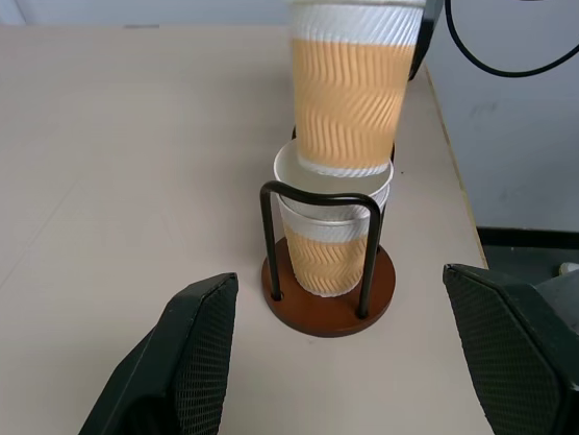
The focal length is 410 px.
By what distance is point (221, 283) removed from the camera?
0.306 ft

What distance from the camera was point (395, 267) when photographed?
0.323m

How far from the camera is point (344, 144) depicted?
0.223 metres

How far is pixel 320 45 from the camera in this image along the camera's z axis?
0.630 feet

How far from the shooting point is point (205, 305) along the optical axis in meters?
0.079

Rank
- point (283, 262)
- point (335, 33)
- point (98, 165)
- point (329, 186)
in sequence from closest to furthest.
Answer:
point (335, 33) < point (329, 186) < point (283, 262) < point (98, 165)

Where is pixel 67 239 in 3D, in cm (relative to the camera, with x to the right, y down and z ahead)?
(-19.4, 1.9, 35.7)

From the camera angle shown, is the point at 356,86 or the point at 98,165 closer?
the point at 356,86

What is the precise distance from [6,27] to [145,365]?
86.4 centimetres

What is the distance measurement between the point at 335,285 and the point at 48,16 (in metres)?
0.863

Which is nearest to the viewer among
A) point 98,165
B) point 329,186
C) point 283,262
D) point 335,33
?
point 335,33

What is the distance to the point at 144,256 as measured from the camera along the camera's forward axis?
339 millimetres

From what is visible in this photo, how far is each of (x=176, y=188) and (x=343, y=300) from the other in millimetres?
196

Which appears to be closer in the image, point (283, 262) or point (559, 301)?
point (283, 262)

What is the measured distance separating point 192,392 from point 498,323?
57 millimetres

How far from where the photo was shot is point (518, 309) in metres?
0.071

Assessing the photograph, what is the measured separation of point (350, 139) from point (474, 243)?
0.181 metres

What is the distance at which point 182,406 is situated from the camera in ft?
0.209

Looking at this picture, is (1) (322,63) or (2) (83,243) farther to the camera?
(2) (83,243)

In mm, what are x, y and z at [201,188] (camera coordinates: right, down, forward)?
(-83, -27, 391)

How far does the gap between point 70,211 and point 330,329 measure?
0.265 meters

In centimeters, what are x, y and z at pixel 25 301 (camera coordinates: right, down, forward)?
(-20.4, 6.5, 31.4)

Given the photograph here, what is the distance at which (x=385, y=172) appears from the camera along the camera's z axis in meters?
0.244
